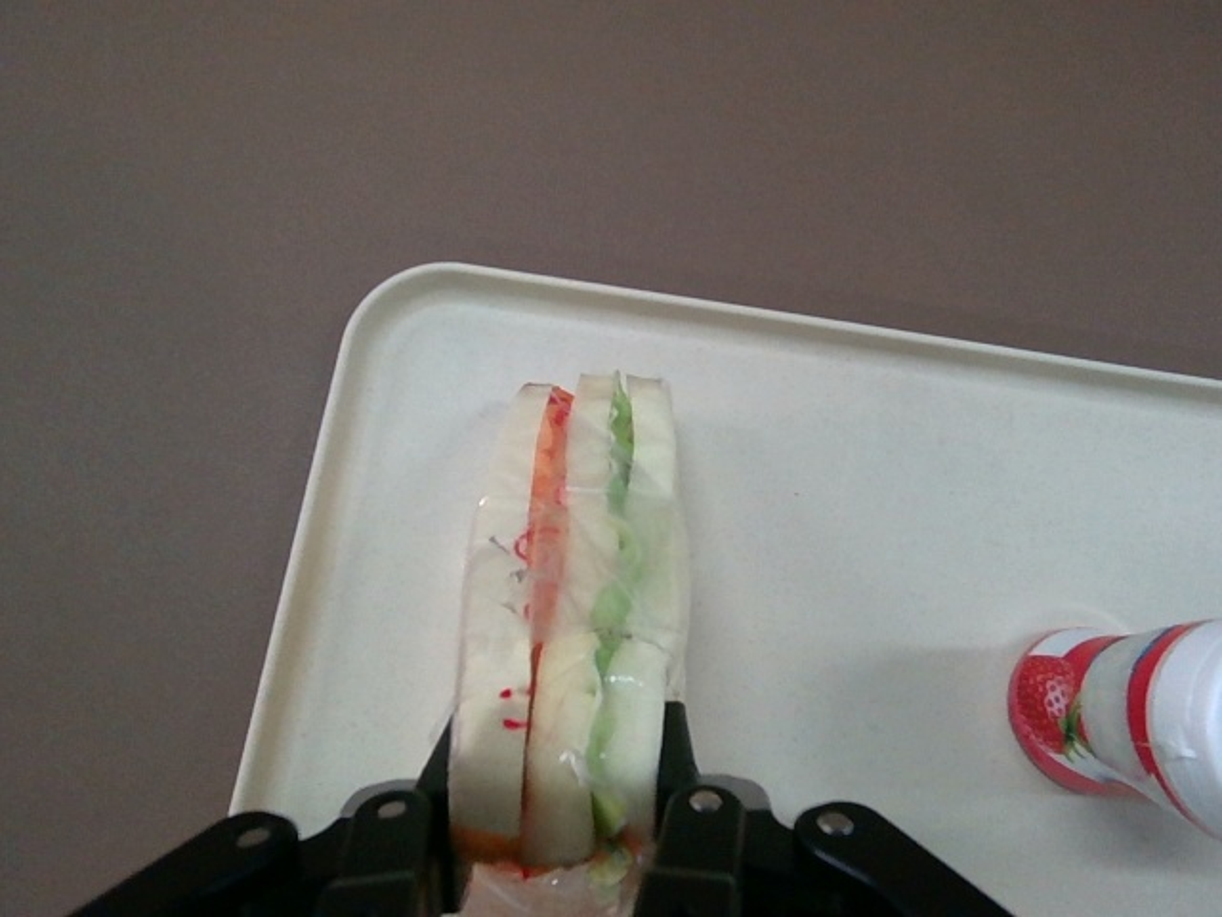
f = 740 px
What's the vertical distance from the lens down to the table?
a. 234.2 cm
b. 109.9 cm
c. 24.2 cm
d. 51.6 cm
c

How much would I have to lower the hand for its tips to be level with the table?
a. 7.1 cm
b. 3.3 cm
a

